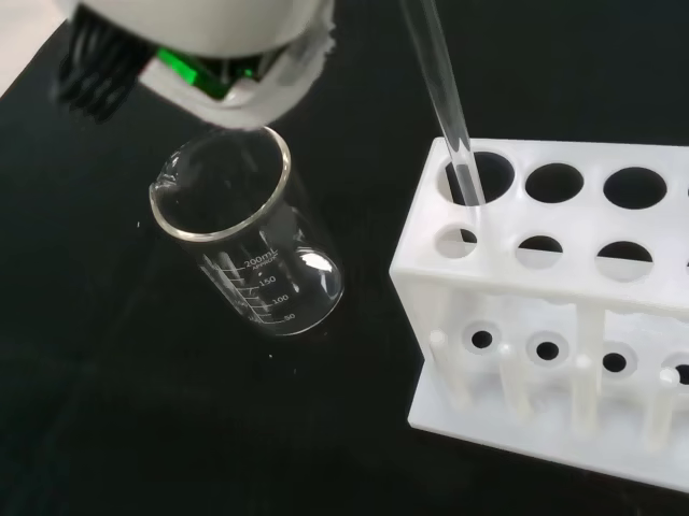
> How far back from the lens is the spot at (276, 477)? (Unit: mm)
approximately 312 mm
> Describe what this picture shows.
A clear glass beaker and a white test tube rack stand on a black surface, with a clear glass tube or rod over the rack and part of a white device at the top.
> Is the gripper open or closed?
Can't tell from this view
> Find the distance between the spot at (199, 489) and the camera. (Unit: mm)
approximately 320 mm
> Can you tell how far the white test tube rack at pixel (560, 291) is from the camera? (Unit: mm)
approximately 228 mm
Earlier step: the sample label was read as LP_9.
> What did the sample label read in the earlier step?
LP_9
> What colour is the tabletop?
Black
